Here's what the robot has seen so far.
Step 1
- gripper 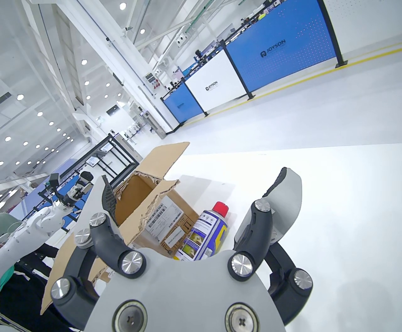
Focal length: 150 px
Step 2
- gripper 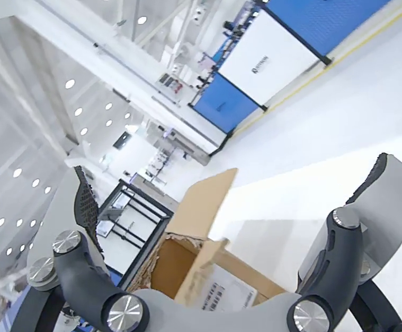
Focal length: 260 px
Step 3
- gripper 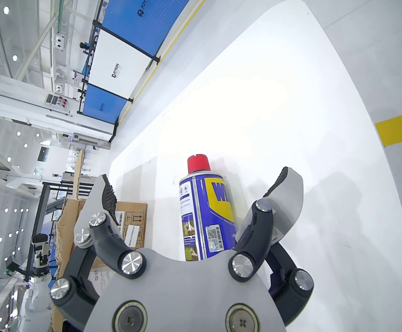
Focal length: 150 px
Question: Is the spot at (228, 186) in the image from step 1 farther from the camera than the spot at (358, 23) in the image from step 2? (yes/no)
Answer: no

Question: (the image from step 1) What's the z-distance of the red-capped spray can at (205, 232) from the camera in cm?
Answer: approximately 30 centimetres

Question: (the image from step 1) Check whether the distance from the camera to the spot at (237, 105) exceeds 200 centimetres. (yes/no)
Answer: yes

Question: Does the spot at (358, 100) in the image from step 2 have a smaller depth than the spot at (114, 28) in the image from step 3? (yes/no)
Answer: yes

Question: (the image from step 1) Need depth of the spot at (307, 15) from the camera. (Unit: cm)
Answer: approximately 158 centimetres

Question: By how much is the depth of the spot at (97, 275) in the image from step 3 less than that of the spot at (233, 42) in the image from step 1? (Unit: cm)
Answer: 206 centimetres

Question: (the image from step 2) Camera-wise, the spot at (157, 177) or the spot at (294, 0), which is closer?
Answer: the spot at (294, 0)

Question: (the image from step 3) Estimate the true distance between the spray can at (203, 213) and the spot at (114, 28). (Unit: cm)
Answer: approximately 317 centimetres

